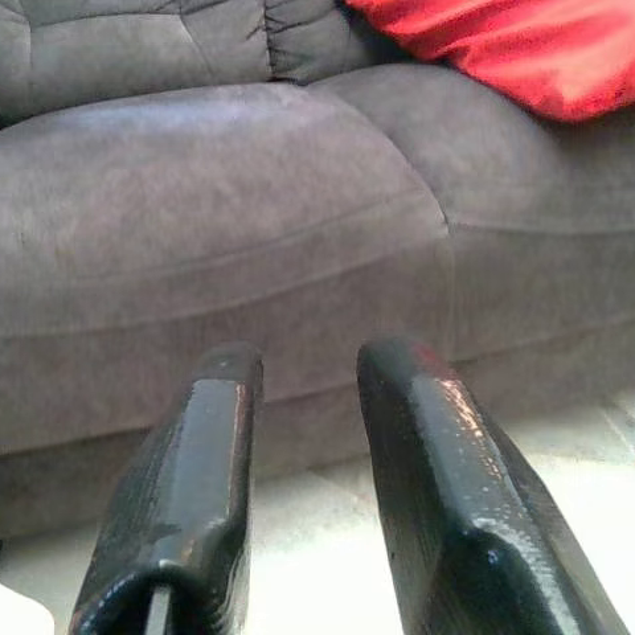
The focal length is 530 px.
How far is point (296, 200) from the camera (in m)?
0.463
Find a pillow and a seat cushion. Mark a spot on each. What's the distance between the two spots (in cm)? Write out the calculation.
Pillow: at (576, 60), depth ≈ 48.6 cm
Seat cushion: at (566, 217), depth ≈ 49.0 cm
Difference across the image ≈ 14.3 cm
Depth difference = 49.0 - 48.6 = 0.4 cm
Straight-line distance = √(difference across the image² + depth difference²) = √(14.3² + 0.4²) = 14.3 cm
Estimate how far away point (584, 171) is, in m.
0.495
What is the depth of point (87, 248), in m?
0.428
